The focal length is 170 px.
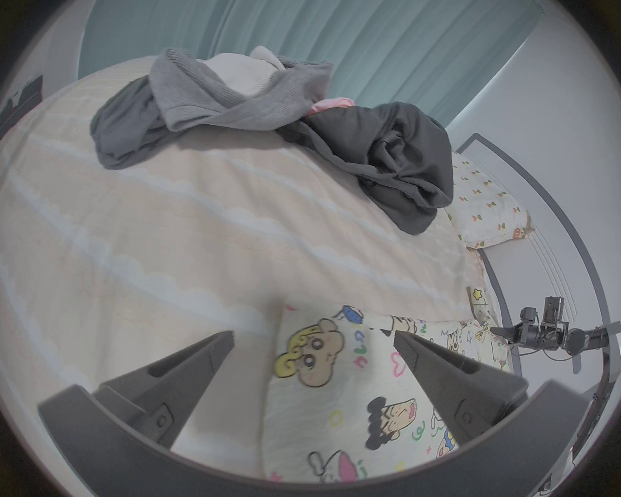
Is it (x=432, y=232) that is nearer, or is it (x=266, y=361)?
(x=266, y=361)

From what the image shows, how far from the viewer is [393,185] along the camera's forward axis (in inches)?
9.09

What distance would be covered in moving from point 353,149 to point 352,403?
27.6 cm

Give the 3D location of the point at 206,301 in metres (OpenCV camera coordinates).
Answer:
(-0.064, 0.032, 0.093)

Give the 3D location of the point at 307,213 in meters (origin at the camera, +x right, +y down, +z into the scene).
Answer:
(-0.003, -0.037, 0.181)

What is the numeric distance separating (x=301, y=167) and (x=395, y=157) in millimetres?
133

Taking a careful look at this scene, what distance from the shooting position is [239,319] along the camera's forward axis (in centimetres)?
9.7

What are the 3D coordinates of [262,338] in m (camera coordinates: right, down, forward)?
(-0.030, 0.055, 0.097)

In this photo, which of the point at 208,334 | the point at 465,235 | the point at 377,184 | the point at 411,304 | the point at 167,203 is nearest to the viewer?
the point at 208,334

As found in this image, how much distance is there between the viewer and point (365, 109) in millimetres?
179

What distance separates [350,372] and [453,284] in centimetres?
29.3

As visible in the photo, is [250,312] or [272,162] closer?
[250,312]

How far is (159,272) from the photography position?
8.7cm

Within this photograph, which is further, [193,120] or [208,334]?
[193,120]

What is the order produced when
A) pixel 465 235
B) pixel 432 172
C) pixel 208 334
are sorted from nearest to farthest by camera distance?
pixel 208 334
pixel 432 172
pixel 465 235

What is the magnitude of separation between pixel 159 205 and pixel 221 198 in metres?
0.053

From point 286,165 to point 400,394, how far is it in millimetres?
280

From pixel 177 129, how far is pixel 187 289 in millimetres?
154

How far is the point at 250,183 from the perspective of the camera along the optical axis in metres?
0.166

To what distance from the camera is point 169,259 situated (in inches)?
3.68

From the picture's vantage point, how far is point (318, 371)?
0.321 feet

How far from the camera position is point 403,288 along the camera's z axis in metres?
0.185

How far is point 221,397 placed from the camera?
0.223 feet
